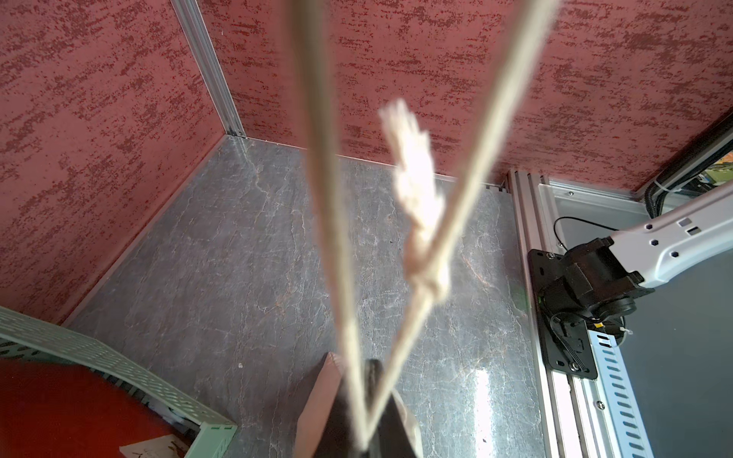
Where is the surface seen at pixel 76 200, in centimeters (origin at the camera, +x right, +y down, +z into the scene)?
(-44.9, -4.0, 40.2)

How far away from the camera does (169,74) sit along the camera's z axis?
51.5 centimetres

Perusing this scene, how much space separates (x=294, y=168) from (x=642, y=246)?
0.591 meters

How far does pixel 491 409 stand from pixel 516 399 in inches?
1.58

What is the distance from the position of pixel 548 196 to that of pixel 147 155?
84.8 cm

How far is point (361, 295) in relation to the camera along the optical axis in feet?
1.444

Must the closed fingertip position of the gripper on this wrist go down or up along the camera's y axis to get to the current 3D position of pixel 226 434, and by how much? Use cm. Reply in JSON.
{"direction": "down", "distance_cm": 18.3}

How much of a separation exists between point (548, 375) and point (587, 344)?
0.083 m

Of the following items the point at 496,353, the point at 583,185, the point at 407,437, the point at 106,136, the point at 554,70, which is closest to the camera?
the point at 407,437

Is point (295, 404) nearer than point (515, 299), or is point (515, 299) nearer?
point (295, 404)

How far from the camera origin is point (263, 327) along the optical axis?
405 mm

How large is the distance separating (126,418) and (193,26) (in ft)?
2.076

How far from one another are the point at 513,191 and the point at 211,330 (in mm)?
650

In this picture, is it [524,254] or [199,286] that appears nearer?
[199,286]

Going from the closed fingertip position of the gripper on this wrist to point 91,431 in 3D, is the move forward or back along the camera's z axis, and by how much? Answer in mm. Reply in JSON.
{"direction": "forward", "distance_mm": 149}

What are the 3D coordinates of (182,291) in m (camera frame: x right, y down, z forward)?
(-0.304, 0.100, 0.432)

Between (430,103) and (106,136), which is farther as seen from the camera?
(430,103)

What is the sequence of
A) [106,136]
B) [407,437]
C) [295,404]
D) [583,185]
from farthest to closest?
1. [583,185]
2. [106,136]
3. [295,404]
4. [407,437]

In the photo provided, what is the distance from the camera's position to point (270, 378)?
36.6 cm

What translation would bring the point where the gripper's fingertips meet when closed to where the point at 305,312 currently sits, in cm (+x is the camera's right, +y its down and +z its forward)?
(-9.6, 7.9, 32.5)

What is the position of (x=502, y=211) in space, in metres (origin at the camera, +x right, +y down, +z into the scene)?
(0.300, -0.032, 0.557)

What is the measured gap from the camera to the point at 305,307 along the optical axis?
426 mm

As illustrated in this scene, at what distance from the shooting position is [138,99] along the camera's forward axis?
466mm

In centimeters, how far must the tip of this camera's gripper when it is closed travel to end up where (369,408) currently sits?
2.4

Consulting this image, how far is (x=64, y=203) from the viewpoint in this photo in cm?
38.8

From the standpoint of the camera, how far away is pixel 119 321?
400 mm

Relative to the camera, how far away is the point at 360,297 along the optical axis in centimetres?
43.9
